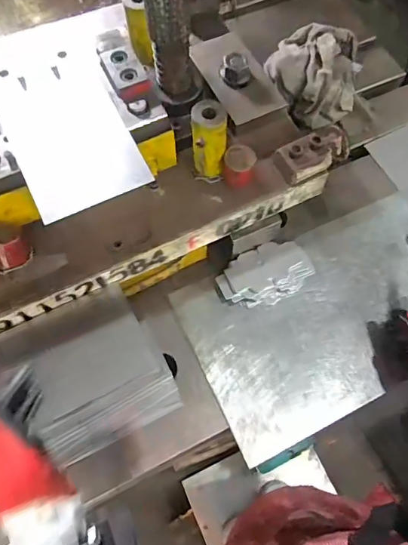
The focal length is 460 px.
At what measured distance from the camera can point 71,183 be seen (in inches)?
19.40

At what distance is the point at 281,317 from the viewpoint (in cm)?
65.3

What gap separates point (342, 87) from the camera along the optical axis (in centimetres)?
77.4

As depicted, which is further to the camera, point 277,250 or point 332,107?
point 332,107

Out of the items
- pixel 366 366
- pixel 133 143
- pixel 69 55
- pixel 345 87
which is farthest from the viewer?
pixel 345 87

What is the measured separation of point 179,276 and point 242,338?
12.7 cm

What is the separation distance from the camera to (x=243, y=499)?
134.4cm

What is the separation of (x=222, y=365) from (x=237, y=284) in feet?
0.376

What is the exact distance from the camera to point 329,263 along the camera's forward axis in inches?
26.31

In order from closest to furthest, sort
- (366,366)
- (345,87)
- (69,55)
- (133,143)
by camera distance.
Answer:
(133,143) < (69,55) < (366,366) < (345,87)

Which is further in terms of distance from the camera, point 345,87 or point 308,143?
point 345,87

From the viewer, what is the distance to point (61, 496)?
0.376 metres

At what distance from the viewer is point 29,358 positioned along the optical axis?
1.796ft

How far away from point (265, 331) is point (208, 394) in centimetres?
12.0

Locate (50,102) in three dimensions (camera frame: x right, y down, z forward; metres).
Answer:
(-0.175, -0.194, 0.536)

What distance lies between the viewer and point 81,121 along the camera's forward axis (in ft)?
1.733

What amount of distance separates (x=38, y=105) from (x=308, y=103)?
43.8 cm

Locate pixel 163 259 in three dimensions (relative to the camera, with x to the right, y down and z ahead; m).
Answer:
(-0.050, -0.017, 0.582)

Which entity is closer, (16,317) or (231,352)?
(16,317)

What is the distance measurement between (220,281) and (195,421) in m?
0.194

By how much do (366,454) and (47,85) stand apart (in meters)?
1.393

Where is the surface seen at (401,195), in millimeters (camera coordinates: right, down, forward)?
(328, -128, 736)

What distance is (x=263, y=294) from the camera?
2.125 ft
